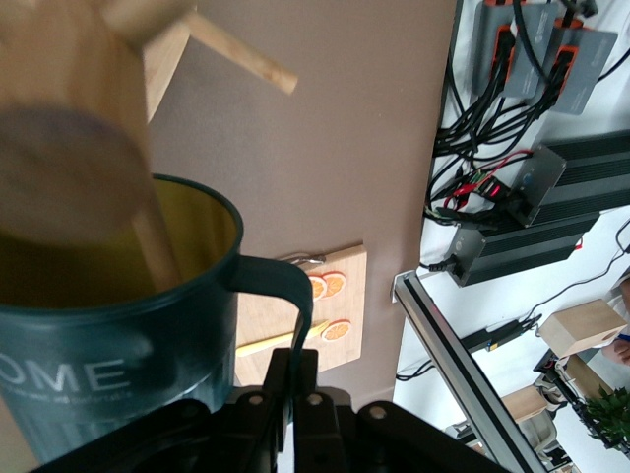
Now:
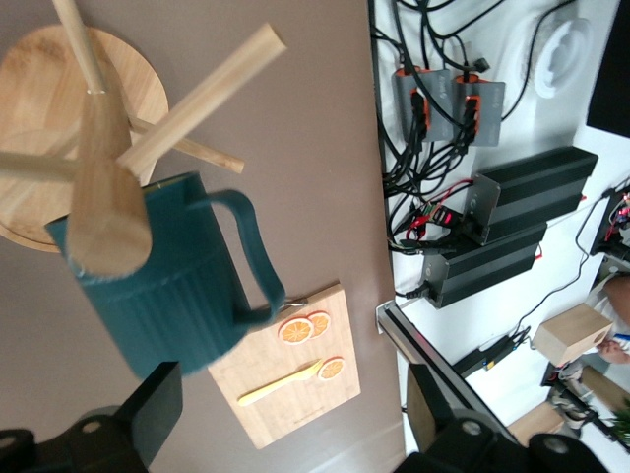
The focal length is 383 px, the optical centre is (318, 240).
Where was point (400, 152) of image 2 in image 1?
[465, 104]
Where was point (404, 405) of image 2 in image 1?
[399, 372]
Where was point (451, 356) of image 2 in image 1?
[457, 332]
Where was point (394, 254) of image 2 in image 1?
[426, 222]
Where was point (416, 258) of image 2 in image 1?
[448, 229]
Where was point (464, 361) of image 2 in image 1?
[468, 339]
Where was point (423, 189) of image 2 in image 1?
[480, 154]
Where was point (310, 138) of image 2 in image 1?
[365, 70]
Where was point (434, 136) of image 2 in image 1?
[511, 91]
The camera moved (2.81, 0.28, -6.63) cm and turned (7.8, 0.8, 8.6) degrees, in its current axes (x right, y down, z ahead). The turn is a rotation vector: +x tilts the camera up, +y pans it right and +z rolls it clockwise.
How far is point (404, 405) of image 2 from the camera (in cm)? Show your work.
In image 1: (399, 372)
Lens distortion: small
Without the rotation = (399, 372) rotated by (-7.8, -0.8, -8.6) degrees = (422, 418)
Shift in x = 422 - 404 = 18 px
Pixels from centre = 422 - 318 = 104 px
Depth = (focal length · move right - pixels from centre · move ahead) / shift = (383 · 2.81 - 104 · (-6.63)) / 18 = (1076.23 - (-689.52)) / 18 = 1765.75 / 18 = 98.1 cm
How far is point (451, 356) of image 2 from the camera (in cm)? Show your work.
In image 1: (457, 332)
Lens distortion: small
Without the rotation = (457, 332) rotated by (-7.8, -0.8, -8.6) degrees = (473, 366)
Shift in x = 473 - 451 = 22 px
Pixels from centre = 473 - 318 = 155 px
Depth = (focal length · move right - pixels from centre · move ahead) / shift = (383 · 2.81 - 155 · (-6.63)) / 22 = (1076.23 - (-1027.65)) / 22 = 2103.88 / 22 = 95.6 cm
